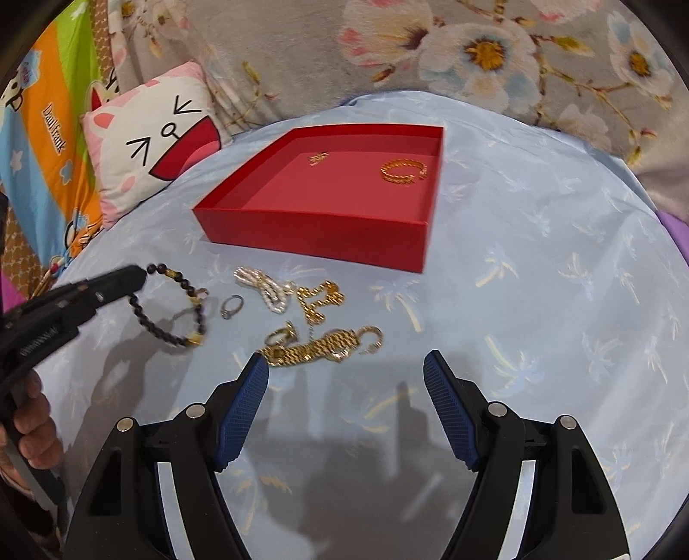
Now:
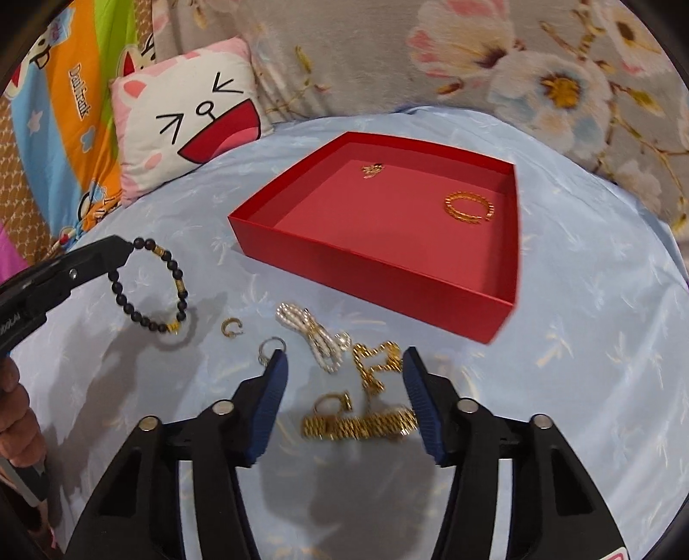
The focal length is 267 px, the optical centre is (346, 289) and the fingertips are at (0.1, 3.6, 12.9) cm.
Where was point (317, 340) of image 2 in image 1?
[267, 289]
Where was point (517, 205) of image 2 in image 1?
[440, 155]
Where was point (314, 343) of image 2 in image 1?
[264, 292]
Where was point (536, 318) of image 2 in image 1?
[472, 247]
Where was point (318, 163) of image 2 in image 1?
[270, 157]
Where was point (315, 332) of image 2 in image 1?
[264, 282]
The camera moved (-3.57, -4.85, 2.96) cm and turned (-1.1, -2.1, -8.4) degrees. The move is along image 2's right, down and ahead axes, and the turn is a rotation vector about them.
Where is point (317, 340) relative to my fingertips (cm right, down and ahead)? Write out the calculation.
Same point in image 1: (267, 289)
Lens distortion: small
Corrected for the turn = (267, 289) rotated by (1.1, 2.1, 8.4) degrees = (279, 273)
Shift in y = 273 - 340 = -67 px
Pixels from centre = 273 - 289 = -16 px
Depth = (focal length * move down - pixels from centre * move ahead) / shift = (267 * (-4.85) - (-16) * 2.96) / (-67) = (-1294.95 - (-47.36)) / (-67) = -1247.59 / (-67) = 18.6 cm
Right of the camera = (x - centre x) * depth / focal length = (317 - 346) * 18.6 / 267 = -2.0 cm
Down from the camera = (y - centre y) * depth / focal length = (340 - 289) * 18.6 / 267 = 3.6 cm
From the fingertips = (right, down, depth) - fingertips = (-2.0, 3.6, 18.6) - (0.1, 3.6, 12.9) = (-2.1, 0.0, 5.7) cm
Between the fingers? no
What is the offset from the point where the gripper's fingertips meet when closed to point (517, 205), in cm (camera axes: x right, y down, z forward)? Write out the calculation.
Same point in image 1: (440, 155)
Lens distortion: too large to triangulate
Depth by eye ~ 20.2 cm
Right of the camera ~ 16.0 cm
Down from the camera ~ -7.8 cm
From the fingertips = (right, down, depth) - fingertips = (16.0, -7.8, 20.2) - (0.1, 3.6, 12.9) = (15.9, -11.4, 7.3) cm
Between the fingers? no
